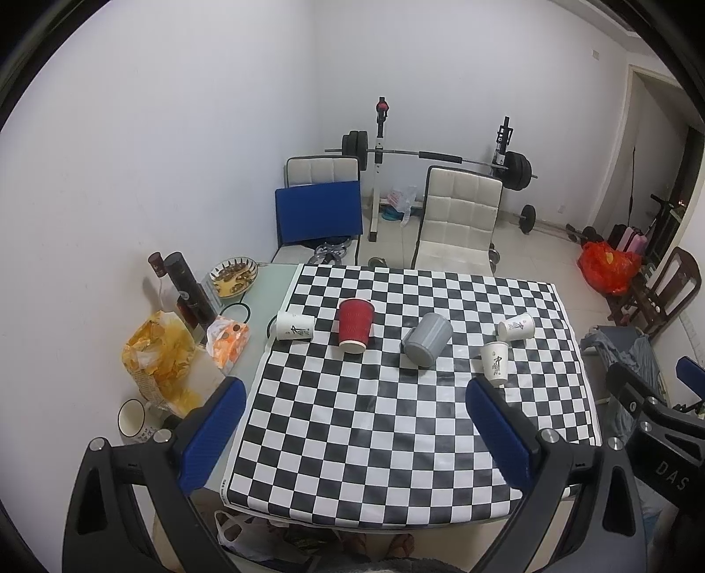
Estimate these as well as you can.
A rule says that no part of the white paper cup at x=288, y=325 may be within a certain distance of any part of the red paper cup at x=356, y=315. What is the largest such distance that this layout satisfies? About 0.065 m
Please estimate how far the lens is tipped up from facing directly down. About 45 degrees
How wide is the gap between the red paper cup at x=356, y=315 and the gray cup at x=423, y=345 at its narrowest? About 0.080 m
